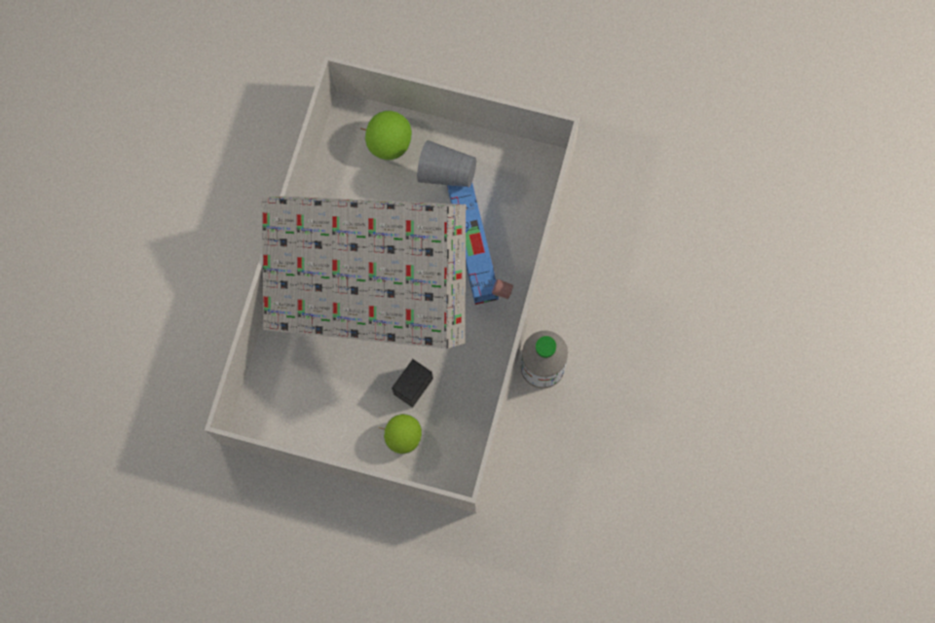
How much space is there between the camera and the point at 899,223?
7.260 feet

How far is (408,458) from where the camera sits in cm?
212.8

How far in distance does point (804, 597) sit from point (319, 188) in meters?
0.962

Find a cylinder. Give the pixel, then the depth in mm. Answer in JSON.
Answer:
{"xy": [503, 289], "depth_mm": 2122}

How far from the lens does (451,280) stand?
6.369ft

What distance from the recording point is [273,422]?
2145 mm

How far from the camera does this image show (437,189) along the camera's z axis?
2236 mm

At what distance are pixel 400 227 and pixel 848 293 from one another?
0.721 metres

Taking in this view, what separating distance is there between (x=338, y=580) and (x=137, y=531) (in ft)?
1.014

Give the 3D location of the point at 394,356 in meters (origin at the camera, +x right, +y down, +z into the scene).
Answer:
(-0.111, 0.069, 2.168)

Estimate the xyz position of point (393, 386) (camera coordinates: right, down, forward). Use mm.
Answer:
(-109, 112, 2101)

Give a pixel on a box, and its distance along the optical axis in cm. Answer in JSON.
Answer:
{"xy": [475, 246], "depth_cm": 216.2}

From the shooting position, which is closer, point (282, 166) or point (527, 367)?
point (527, 367)

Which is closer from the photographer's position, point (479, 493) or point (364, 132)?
point (479, 493)

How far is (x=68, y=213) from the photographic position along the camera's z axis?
223.9 centimetres

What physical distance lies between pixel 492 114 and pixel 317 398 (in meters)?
0.514

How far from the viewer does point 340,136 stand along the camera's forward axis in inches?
89.04

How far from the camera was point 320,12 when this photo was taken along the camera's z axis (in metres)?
2.321

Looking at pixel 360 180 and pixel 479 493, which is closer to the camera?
pixel 479 493
